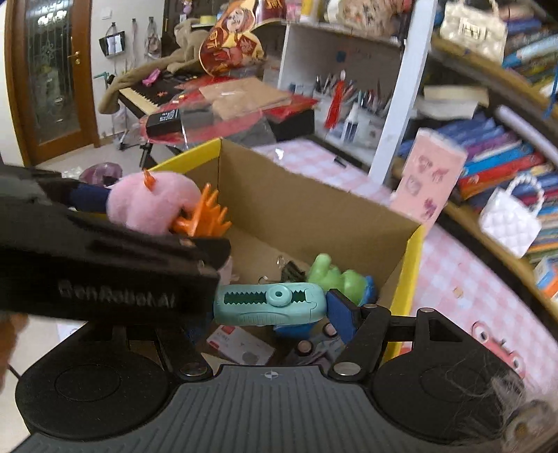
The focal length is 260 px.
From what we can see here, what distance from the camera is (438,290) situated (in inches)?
11.86

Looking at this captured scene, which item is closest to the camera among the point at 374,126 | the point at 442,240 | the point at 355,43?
the point at 442,240

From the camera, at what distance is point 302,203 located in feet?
0.864

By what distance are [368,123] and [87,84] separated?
7.697 feet

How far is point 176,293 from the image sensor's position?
0.067 meters

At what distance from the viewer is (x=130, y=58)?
1691mm

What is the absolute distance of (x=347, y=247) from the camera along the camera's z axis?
259mm

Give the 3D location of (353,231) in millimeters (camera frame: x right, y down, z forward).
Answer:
(82, 0, 246)

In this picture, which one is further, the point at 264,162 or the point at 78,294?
the point at 264,162

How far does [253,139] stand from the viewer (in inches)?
20.36

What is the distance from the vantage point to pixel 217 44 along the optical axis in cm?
65.7

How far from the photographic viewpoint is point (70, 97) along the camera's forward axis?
168.5cm

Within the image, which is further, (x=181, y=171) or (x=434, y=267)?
(x=434, y=267)

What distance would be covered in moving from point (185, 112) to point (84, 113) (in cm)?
214.3

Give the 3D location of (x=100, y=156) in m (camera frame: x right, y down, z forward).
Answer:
(-1.501, -0.663, 1.899)

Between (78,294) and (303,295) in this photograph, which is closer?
(78,294)

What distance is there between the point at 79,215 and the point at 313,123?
0.652 metres

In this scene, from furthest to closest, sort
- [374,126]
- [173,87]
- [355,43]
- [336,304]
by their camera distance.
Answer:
[173,87] → [355,43] → [374,126] → [336,304]

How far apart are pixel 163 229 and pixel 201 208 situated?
23 mm

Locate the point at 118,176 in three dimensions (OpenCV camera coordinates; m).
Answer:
(-0.804, -0.294, 1.197)

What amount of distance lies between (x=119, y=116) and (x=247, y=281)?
239.3cm

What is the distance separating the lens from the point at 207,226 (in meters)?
0.137

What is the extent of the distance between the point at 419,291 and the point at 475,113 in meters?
0.373
